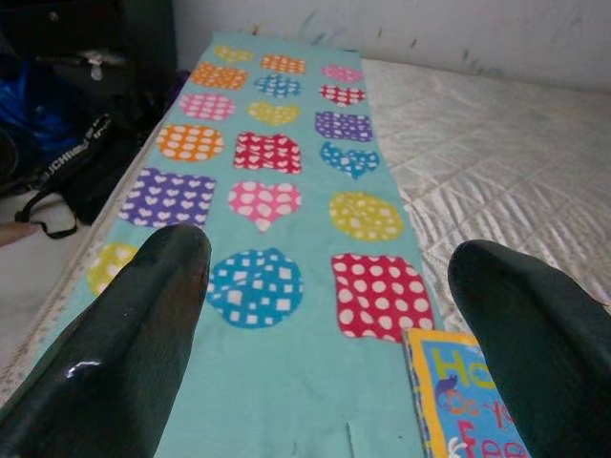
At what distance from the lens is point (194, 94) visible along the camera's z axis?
0.924 meters

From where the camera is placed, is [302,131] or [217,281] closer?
[217,281]

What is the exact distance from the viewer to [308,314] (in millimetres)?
507

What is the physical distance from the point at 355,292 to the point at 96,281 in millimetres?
347

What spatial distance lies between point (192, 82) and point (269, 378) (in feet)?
2.653

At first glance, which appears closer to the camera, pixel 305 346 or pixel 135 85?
pixel 305 346

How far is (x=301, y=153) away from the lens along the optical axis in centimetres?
81.1

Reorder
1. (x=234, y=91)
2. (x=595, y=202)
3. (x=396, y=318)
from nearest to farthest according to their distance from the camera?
(x=396, y=318), (x=595, y=202), (x=234, y=91)

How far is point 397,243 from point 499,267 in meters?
0.570

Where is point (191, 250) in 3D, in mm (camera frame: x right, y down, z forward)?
(-27, 5, 88)

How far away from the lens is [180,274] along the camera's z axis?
0.079 meters

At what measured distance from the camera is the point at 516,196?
31.74 inches

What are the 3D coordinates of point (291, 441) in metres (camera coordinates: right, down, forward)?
(-0.017, 0.214, 0.386)

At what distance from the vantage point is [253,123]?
2.864 ft

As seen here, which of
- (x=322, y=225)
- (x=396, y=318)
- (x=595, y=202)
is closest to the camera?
(x=396, y=318)

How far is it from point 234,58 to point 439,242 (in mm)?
843

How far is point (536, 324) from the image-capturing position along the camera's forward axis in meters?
0.069

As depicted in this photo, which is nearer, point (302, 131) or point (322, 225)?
point (322, 225)

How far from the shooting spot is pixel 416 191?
30.39 inches

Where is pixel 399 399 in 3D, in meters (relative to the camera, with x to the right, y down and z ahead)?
(0.104, 0.194, 0.437)

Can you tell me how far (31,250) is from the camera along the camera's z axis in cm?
103.4

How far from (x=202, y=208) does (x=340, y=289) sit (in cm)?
26.7

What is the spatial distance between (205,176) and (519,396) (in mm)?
682
